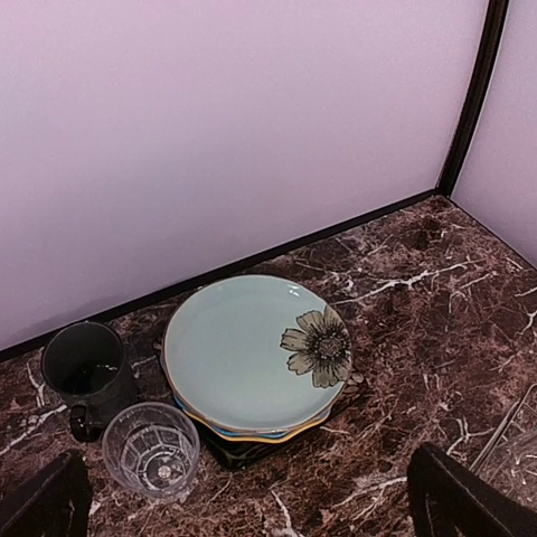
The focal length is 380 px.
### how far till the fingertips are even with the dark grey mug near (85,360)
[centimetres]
roughly 26.8 cm

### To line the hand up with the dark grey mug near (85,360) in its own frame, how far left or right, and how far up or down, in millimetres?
left: 183 mm and down: 174 mm

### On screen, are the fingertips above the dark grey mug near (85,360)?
no

